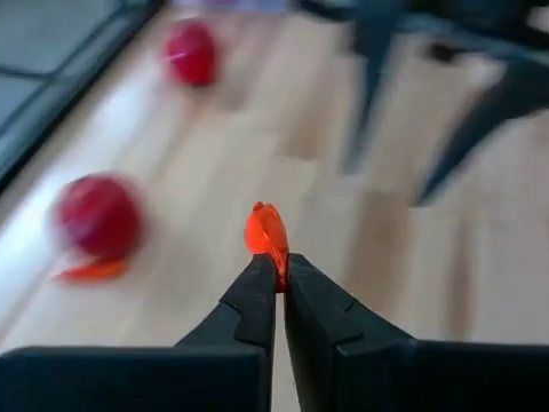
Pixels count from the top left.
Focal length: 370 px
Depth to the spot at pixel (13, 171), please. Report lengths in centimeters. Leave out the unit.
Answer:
34.0
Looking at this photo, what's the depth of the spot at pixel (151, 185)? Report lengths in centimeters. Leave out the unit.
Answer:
33.3
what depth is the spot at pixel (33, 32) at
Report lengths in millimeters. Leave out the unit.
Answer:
2157
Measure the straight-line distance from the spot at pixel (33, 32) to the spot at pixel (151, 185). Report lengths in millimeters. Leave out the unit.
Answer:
2509
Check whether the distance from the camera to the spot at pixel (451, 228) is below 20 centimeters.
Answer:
No.
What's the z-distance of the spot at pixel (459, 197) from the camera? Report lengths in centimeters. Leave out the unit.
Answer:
31.1
